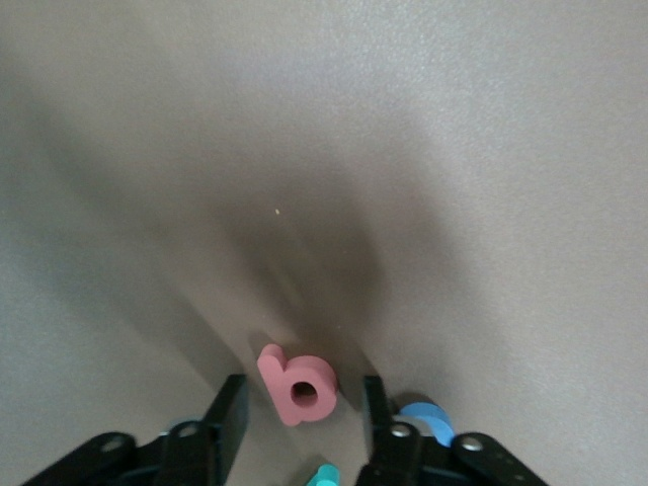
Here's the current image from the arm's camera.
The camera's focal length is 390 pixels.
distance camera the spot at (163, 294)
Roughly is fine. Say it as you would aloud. fifteen centimetres
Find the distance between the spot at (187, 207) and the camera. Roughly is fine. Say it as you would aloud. fourteen centimetres
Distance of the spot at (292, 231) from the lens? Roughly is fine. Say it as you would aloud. fourteen centimetres
